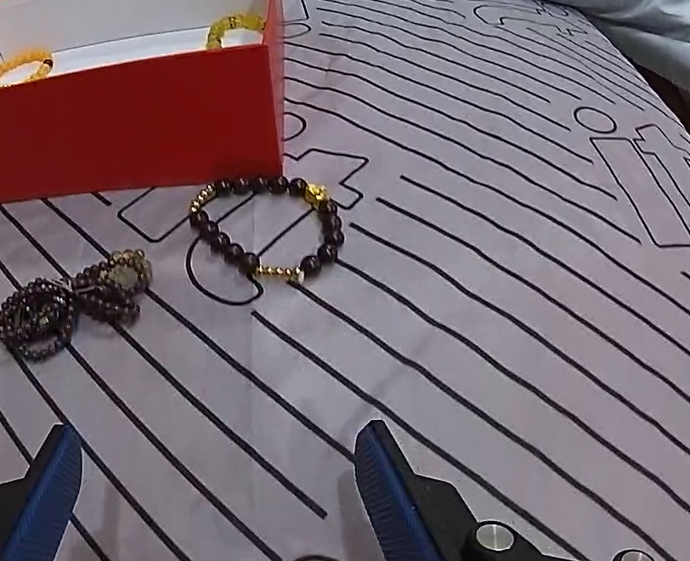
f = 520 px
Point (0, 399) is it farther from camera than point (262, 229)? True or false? false
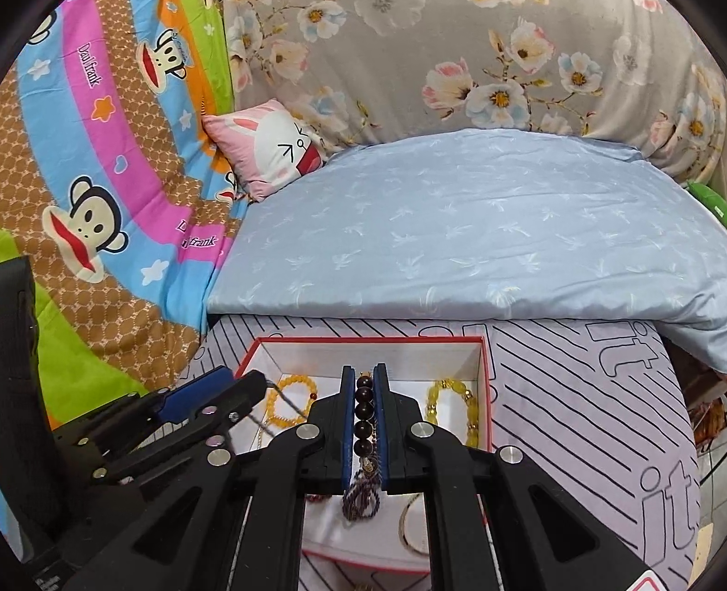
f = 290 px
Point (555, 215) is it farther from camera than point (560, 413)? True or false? true
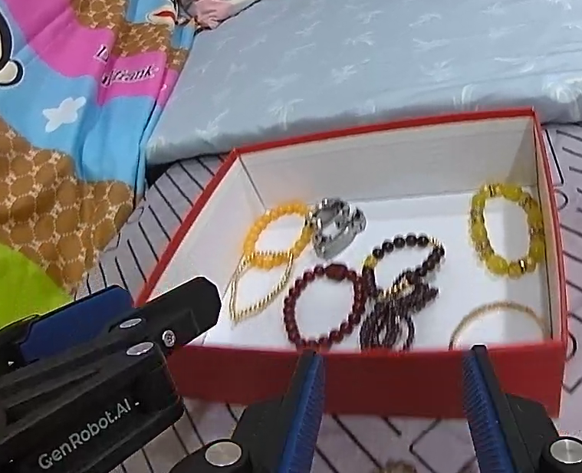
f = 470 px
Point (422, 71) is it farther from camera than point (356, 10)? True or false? false
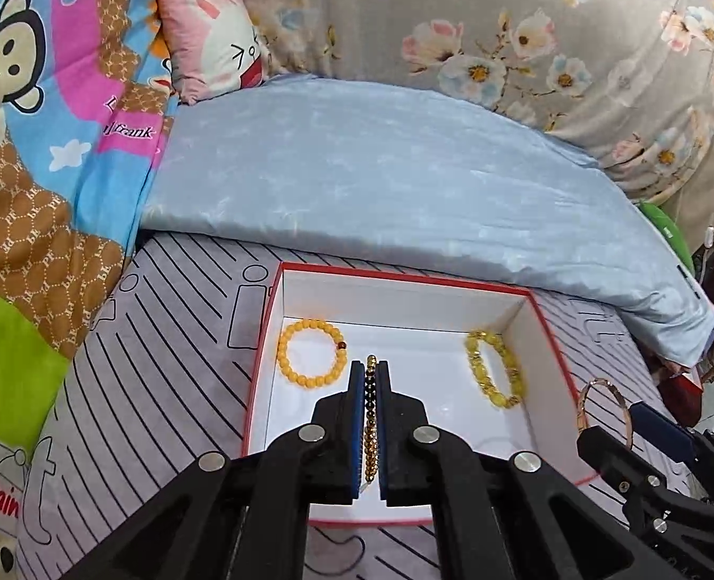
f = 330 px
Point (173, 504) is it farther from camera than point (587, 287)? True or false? false
